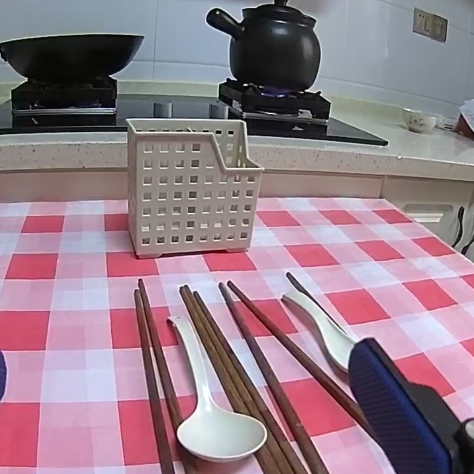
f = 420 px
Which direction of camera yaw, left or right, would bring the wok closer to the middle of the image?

left

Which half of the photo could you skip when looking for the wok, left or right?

right

